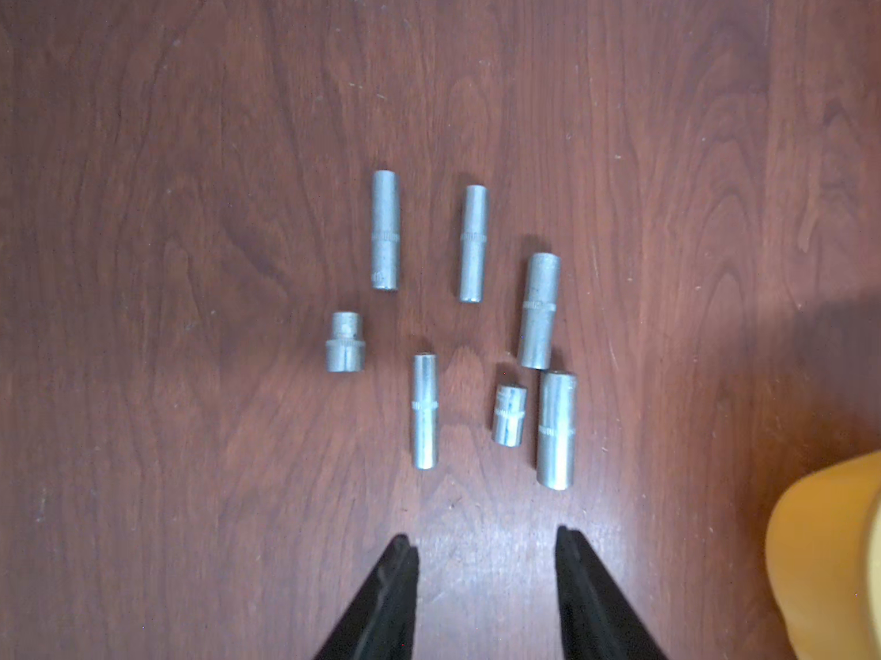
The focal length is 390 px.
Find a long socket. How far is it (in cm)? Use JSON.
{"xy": [424, 431], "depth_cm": 16.8}
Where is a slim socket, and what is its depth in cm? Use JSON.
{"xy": [539, 306], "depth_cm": 17.1}
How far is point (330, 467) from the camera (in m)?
0.171
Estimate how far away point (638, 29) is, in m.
0.189
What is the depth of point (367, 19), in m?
0.169
